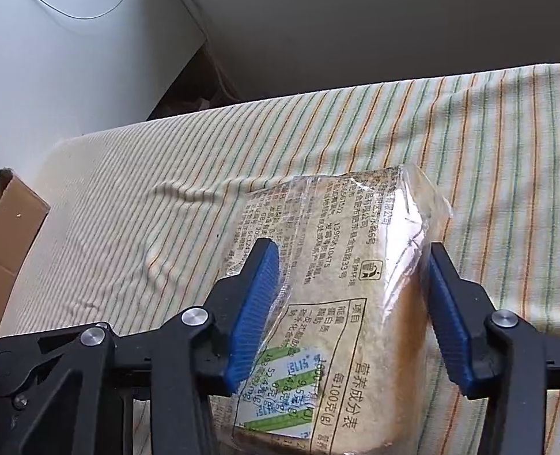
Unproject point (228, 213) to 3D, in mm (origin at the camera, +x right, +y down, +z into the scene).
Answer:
(-31, -8, 210)

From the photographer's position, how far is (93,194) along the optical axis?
31.9 centimetres

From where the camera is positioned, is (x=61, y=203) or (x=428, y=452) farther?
(x=61, y=203)

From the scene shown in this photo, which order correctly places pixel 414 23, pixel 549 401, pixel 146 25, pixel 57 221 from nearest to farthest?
pixel 549 401 → pixel 57 221 → pixel 414 23 → pixel 146 25

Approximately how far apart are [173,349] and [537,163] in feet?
0.510

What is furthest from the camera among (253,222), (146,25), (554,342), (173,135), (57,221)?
(146,25)

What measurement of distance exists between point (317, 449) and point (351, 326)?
3.8 centimetres

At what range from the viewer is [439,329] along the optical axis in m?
0.089

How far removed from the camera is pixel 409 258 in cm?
10.3

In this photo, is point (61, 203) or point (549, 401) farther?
point (61, 203)

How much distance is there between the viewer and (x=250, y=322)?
3.67 inches

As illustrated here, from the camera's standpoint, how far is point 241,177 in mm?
221

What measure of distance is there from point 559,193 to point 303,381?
0.124 m

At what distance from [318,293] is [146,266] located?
0.496 feet

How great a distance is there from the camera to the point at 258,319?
100 millimetres

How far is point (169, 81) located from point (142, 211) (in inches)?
21.89

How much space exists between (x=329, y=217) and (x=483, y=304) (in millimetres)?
60

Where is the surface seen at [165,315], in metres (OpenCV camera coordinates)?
(-0.067, 0.053, 0.197)

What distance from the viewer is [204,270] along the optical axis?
0.648 feet

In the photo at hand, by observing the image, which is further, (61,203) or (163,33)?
(163,33)

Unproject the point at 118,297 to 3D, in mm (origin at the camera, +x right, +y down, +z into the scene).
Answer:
(-112, 52, 226)

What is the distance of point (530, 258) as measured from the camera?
0.113 m

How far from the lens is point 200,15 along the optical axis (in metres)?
0.692
